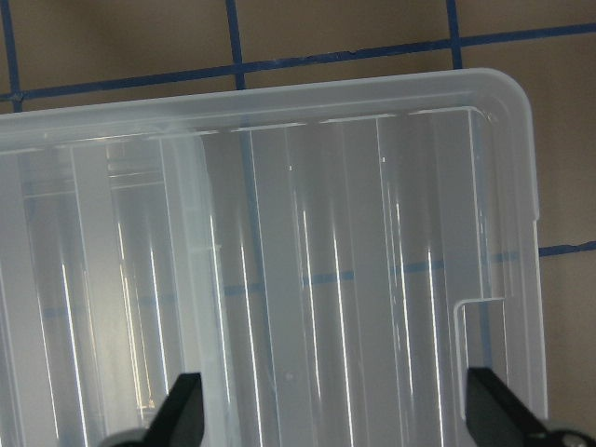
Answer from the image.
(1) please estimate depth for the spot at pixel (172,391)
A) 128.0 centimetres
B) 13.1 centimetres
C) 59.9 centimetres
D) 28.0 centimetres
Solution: B
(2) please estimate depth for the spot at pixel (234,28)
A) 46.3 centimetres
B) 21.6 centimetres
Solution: A
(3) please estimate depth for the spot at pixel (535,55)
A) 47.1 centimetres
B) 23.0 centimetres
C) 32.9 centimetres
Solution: A
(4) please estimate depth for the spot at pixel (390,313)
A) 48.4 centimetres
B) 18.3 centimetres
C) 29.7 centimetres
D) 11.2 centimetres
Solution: A
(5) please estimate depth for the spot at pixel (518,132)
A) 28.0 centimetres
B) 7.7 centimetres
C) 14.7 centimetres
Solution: A
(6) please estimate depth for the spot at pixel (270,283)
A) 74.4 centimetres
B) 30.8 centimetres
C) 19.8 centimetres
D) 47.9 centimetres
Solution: D
